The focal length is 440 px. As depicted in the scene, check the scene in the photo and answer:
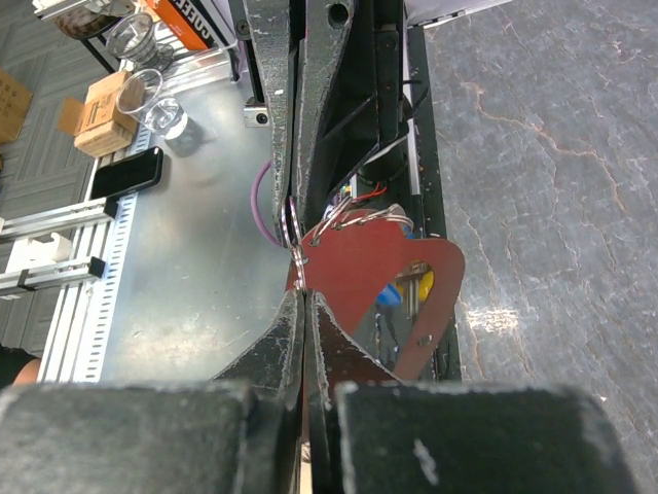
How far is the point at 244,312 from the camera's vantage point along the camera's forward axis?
58.1cm

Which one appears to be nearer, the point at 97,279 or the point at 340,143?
the point at 340,143

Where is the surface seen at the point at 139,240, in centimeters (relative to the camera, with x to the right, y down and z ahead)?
(-30.5, -1.1, 69.8)

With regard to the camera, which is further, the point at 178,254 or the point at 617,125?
the point at 178,254

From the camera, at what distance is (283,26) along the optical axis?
16.3 cm

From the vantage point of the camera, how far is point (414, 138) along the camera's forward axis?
603 mm

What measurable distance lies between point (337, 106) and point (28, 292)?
2.533 ft

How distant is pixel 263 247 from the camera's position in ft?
2.006

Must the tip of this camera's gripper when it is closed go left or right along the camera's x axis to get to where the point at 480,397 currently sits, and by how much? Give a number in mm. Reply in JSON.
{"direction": "right", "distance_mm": 20}

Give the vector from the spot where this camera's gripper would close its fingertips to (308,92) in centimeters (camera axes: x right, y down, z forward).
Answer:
(0.1, -7.4, 1.0)

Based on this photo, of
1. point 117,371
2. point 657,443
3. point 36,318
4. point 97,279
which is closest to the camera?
point 657,443

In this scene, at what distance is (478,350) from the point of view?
0.471m

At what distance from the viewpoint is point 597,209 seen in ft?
1.601

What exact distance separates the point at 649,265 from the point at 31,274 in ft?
2.823

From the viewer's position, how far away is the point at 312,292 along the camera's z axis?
142 millimetres

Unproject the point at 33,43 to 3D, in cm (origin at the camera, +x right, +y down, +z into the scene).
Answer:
(-200.1, -137.5, 289.0)

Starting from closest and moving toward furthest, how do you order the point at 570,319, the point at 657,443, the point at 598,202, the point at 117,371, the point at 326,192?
the point at 326,192, the point at 657,443, the point at 570,319, the point at 598,202, the point at 117,371

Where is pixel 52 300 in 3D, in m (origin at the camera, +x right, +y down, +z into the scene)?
(-1.183, 0.227, 1.837)

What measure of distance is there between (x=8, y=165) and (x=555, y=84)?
2.785 m

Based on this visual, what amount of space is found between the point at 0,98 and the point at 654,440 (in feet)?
10.346

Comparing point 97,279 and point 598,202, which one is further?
point 97,279

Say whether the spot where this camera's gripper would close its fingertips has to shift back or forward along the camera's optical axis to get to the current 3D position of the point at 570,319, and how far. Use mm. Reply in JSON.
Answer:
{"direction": "forward", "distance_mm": 305}

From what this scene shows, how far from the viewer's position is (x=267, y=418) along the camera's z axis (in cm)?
4.2

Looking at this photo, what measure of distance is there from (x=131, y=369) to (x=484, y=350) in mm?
463

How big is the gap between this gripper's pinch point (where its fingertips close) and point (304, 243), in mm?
21

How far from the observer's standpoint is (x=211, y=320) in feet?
1.943

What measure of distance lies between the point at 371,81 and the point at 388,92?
0.42 inches
